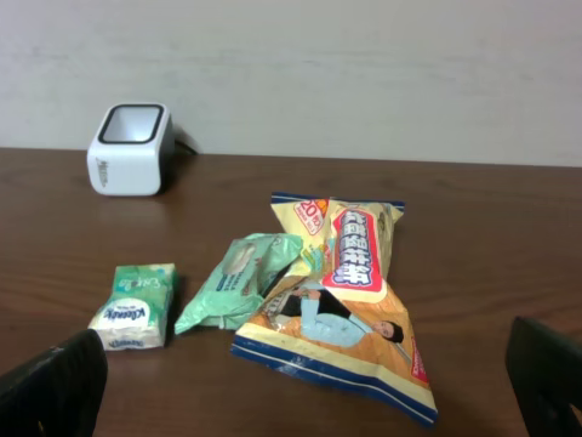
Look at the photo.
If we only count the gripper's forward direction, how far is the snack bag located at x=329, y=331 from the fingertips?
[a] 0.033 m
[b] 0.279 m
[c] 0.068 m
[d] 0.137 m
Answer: [d] 0.137 m
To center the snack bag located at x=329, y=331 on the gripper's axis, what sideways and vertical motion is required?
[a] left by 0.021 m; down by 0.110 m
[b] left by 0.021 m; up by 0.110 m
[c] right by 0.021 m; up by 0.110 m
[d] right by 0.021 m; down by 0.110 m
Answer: [d] right by 0.021 m; down by 0.110 m
